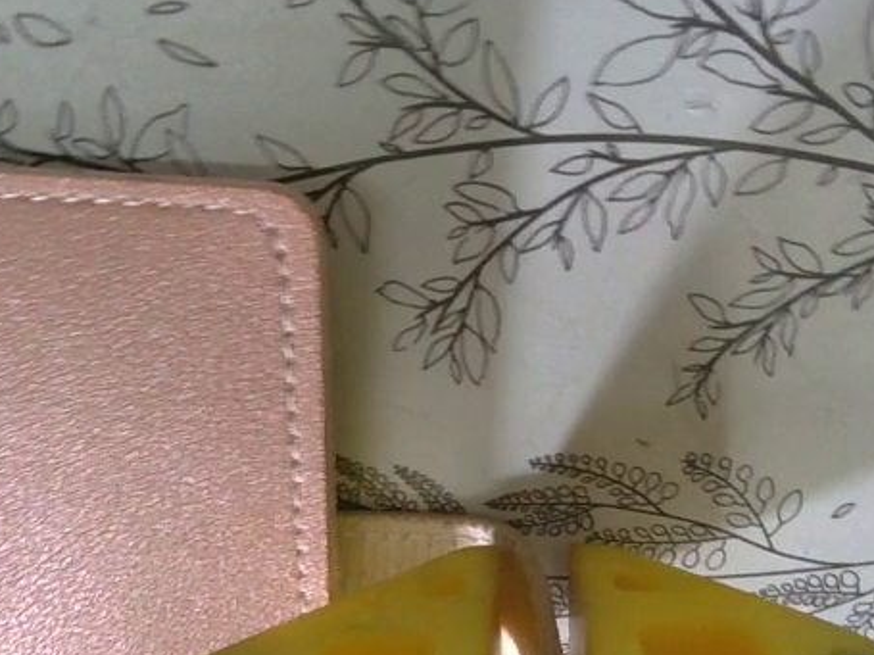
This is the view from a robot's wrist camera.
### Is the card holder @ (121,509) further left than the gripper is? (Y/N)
Y

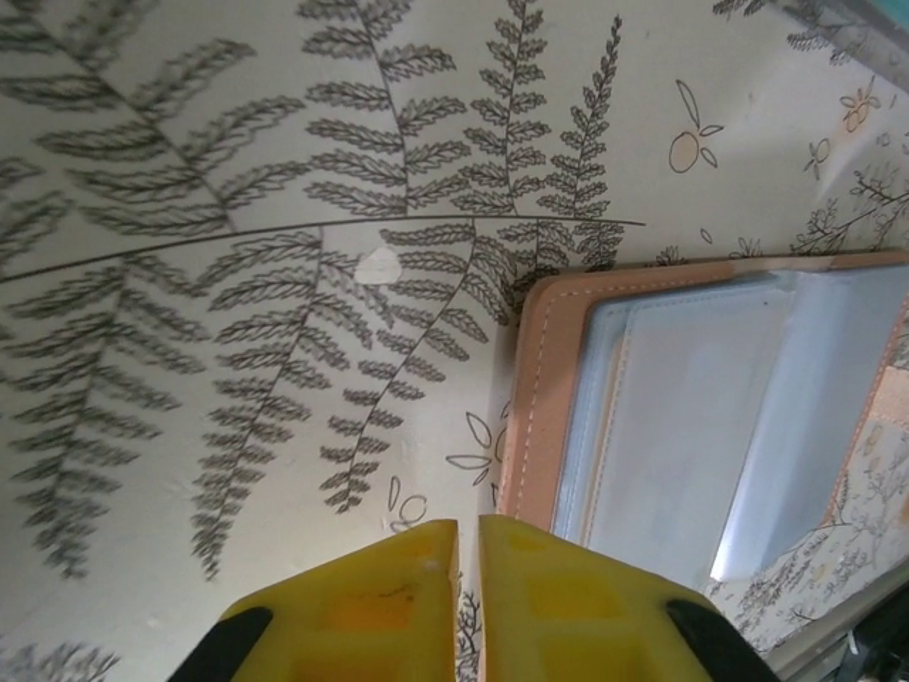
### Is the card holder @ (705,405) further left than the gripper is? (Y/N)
N

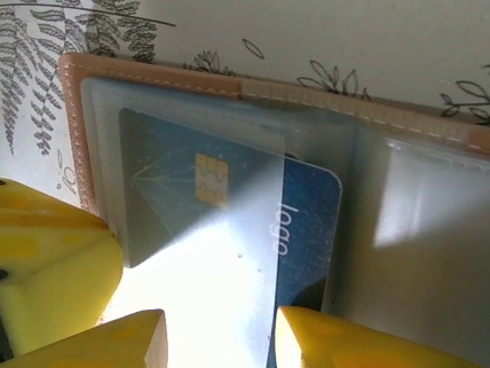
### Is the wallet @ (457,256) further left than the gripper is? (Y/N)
N

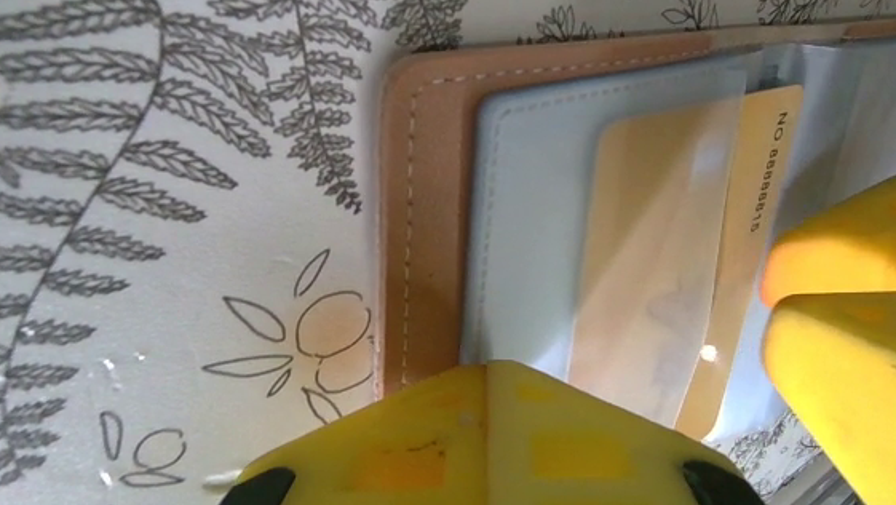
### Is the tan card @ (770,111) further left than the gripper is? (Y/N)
N

